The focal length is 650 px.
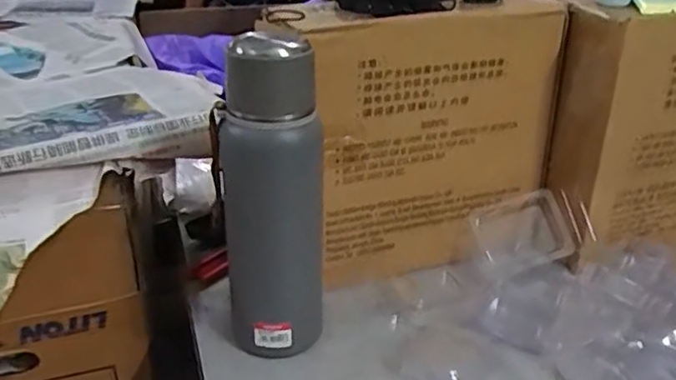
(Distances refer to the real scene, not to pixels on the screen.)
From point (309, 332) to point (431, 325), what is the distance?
0.122 metres

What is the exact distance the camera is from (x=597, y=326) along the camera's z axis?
0.585 m

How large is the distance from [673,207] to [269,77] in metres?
0.500

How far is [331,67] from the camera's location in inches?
22.32

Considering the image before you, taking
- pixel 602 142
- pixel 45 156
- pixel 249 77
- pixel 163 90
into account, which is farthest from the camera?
pixel 163 90

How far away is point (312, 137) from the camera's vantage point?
1.619ft

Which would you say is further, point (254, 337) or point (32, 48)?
point (32, 48)

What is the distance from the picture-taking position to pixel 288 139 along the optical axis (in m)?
0.492

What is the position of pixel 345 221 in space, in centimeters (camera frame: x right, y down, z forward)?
(0.8, 3.1, 64.9)

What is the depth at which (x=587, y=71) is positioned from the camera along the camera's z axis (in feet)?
2.080

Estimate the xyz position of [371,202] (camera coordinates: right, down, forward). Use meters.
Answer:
(0.034, 0.012, 0.652)

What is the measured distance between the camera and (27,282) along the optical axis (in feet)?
2.062

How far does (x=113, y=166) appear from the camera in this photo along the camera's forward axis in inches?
22.77

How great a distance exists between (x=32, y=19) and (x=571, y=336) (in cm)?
111.3

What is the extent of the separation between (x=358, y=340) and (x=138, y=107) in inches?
12.58

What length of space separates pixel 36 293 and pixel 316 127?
350 millimetres

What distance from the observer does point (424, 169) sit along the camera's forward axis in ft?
2.154

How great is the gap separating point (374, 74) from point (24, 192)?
32.5cm

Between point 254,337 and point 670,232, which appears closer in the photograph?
point 254,337

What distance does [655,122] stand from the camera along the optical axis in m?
0.651

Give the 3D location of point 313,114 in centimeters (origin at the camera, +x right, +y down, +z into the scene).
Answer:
(-1.9, -5.8, 49.9)

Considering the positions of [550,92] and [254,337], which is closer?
[254,337]

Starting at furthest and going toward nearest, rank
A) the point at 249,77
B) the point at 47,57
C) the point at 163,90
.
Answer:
the point at 47,57 → the point at 163,90 → the point at 249,77
